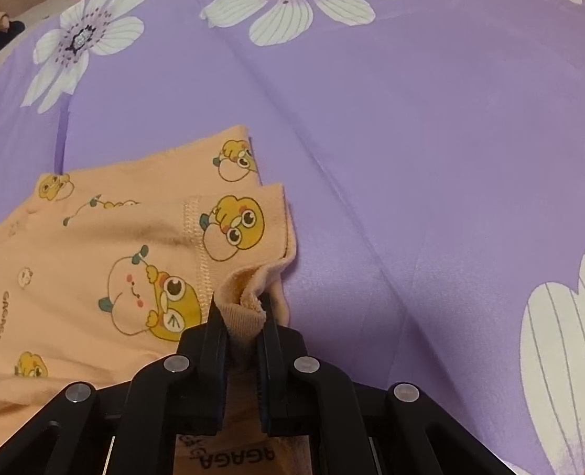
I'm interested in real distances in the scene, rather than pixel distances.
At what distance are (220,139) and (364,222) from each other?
0.085 m

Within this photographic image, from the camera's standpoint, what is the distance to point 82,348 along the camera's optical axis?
106 mm

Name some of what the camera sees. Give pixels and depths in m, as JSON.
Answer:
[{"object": "garment", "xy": [63, 281], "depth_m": 0.121}]

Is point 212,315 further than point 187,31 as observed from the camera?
No

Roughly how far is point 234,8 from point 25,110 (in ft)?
0.964

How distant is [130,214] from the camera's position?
0.426 feet

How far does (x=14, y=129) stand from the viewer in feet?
0.881

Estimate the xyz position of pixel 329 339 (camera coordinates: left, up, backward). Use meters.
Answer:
(-0.013, -0.035, -0.107)

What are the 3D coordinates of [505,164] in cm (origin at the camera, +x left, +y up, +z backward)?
(-11.0, 3.5, -13.6)

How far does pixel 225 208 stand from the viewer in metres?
0.130

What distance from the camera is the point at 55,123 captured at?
237mm

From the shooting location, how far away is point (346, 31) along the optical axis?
22.6 centimetres

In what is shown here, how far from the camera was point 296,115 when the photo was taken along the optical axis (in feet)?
0.576

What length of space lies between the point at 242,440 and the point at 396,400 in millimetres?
51

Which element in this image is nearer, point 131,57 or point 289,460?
point 289,460

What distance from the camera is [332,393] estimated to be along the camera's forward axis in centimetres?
7.0

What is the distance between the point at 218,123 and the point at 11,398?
7.25 inches

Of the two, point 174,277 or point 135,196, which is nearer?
point 174,277
